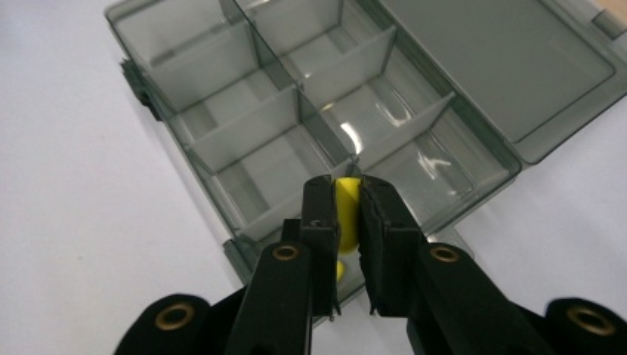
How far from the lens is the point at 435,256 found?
0.215 feet

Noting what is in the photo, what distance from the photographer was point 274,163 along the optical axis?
19.3 centimetres

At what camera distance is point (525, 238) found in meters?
0.180

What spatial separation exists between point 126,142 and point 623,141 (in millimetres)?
306

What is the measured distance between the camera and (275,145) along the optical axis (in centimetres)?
19.6

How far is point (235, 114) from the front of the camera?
7.98 inches

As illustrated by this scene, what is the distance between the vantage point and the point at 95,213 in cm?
18.7

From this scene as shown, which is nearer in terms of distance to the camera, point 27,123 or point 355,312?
point 355,312

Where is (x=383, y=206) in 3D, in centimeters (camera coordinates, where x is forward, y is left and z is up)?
(7.8, -1.7, -0.7)

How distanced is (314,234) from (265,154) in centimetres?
12.9

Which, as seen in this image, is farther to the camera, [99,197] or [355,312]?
[99,197]

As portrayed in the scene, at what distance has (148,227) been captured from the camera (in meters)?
0.184

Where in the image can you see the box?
(244, 111)

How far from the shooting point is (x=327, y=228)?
72mm

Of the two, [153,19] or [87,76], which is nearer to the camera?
[153,19]

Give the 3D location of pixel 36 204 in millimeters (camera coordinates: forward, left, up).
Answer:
(190, 165, -16)

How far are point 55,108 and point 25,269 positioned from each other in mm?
101
